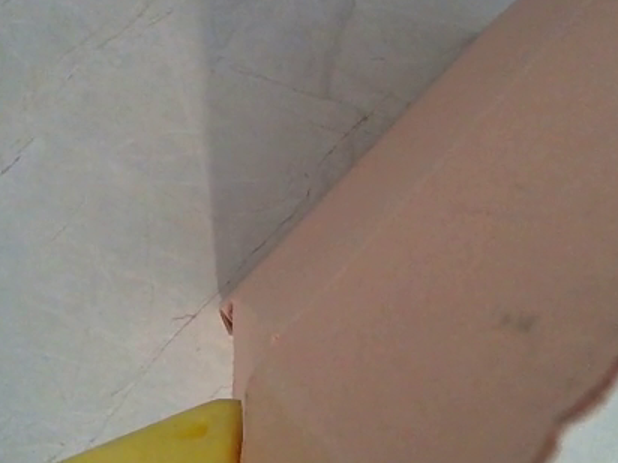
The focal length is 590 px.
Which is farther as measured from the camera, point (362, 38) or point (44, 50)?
point (362, 38)

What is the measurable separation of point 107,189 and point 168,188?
0.021m

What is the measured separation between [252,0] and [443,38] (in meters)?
0.076

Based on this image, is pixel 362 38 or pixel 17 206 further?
pixel 362 38

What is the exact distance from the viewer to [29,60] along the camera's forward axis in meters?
0.189

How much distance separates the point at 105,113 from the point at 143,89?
0.60 inches

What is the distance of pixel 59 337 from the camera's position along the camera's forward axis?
0.639 ft

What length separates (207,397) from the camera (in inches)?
8.23

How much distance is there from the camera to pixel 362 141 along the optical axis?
0.222 meters

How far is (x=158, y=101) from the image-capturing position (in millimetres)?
201

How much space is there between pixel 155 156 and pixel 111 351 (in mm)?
69

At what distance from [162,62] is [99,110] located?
0.028 metres

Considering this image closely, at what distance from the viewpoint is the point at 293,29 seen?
0.214 metres

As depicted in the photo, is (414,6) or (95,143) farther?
(414,6)

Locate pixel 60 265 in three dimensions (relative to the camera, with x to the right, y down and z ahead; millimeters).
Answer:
(-84, 12, 194)

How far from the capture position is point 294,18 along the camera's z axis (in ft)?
0.701

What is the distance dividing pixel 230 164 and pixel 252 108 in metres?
0.022

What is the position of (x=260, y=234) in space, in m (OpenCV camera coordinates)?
(-0.018, 0.001, 0.212)

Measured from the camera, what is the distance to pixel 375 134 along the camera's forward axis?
0.223 meters

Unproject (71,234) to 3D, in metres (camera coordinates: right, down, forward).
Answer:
(-0.081, 0.001, 0.195)

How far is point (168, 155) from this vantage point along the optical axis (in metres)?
0.203
